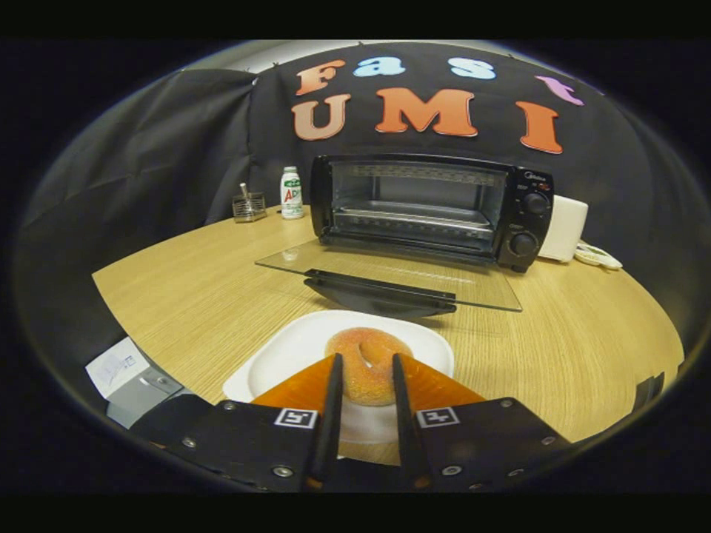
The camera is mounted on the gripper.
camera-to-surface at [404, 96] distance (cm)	61
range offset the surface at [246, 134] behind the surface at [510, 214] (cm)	64
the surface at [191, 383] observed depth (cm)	15
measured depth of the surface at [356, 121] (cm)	73
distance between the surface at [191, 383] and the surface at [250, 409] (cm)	15
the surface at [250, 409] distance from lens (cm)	7
